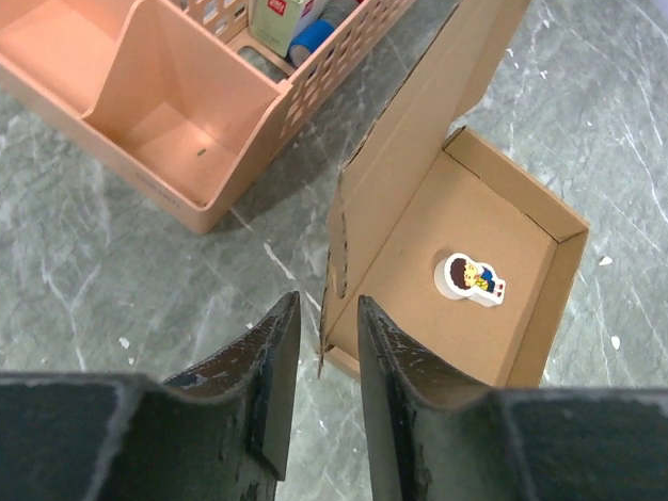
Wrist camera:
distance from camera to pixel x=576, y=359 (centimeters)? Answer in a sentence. The distance between the lens and pixel x=576, y=359 is 33 centimeters.
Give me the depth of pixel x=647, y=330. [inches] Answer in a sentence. The depth of pixel x=647, y=330 is 14 inches.
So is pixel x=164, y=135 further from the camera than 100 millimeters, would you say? Yes
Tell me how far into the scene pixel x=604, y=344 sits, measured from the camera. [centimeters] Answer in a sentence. Pixel x=604, y=344 sits 34 centimeters from the camera.
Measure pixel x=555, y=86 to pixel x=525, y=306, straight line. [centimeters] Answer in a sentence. Taking depth into account, pixel x=555, y=86 and pixel x=525, y=306 are 24 centimeters apart.
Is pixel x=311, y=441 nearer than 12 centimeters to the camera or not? No
